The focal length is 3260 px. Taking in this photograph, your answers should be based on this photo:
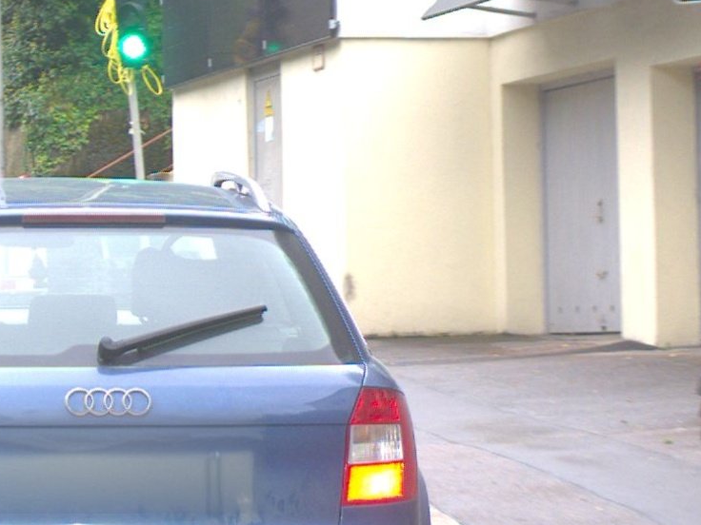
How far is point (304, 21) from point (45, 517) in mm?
20729

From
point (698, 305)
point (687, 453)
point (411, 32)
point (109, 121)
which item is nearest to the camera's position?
point (687, 453)

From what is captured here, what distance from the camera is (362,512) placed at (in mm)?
7234

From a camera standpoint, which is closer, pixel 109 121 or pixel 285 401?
pixel 285 401

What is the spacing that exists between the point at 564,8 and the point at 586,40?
435mm

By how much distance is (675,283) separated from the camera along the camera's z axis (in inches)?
930

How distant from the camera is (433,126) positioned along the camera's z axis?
26355 mm

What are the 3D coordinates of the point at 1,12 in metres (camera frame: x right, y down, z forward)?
(-4.10, -2.92, 38.25)

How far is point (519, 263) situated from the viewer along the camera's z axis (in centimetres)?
2652

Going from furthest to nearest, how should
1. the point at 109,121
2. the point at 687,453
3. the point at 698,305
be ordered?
1. the point at 109,121
2. the point at 698,305
3. the point at 687,453

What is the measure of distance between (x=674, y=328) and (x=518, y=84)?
364 centimetres

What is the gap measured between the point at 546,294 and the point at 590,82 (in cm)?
175

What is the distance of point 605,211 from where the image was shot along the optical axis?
84.7 ft

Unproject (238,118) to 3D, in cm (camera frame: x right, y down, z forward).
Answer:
(-102, -132, 2997)

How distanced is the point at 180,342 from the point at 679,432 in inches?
374

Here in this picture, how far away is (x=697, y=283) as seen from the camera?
924 inches

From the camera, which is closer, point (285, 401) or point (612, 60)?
point (285, 401)

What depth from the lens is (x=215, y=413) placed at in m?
7.23

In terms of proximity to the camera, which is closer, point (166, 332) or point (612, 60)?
point (166, 332)

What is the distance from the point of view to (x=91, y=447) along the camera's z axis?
7154 millimetres

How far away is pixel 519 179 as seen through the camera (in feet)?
87.0

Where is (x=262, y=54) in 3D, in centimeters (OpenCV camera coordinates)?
(-78, -182, 2872)

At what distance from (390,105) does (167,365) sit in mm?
19127
